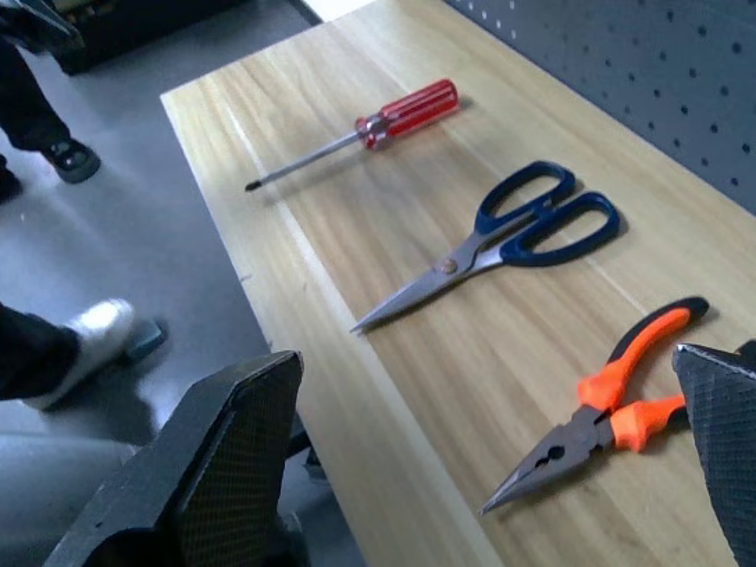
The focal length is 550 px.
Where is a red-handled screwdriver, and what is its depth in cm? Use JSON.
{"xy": [418, 110], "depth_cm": 43.6}
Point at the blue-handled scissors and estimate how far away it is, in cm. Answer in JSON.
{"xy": [502, 239], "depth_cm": 34.9}
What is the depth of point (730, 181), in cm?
32.5
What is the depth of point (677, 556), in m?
0.228
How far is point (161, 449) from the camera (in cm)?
6.7
